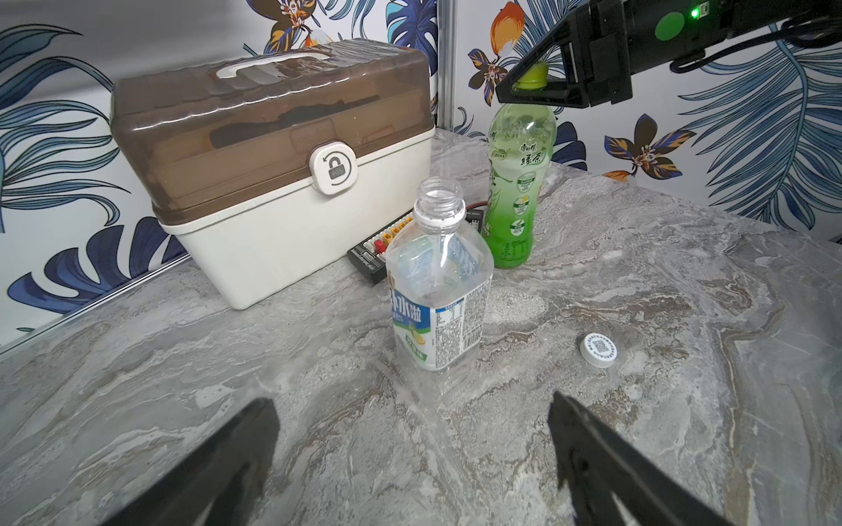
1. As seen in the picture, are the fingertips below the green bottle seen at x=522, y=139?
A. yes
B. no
A. yes
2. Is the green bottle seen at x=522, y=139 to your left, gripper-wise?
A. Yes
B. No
B. No
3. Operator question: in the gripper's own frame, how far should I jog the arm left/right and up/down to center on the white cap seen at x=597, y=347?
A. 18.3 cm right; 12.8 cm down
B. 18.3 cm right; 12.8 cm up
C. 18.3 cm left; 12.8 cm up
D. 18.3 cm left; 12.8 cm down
A. 18.3 cm right; 12.8 cm down
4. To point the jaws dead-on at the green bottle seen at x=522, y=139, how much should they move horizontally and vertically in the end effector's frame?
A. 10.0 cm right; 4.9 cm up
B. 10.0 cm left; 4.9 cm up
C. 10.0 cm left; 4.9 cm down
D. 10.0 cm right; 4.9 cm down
A. 10.0 cm right; 4.9 cm up
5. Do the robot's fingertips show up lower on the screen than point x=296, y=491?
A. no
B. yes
A. no
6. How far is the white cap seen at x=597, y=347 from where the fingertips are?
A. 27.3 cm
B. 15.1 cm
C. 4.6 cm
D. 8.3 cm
A. 27.3 cm
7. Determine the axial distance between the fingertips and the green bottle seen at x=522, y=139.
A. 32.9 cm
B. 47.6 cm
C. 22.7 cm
C. 22.7 cm
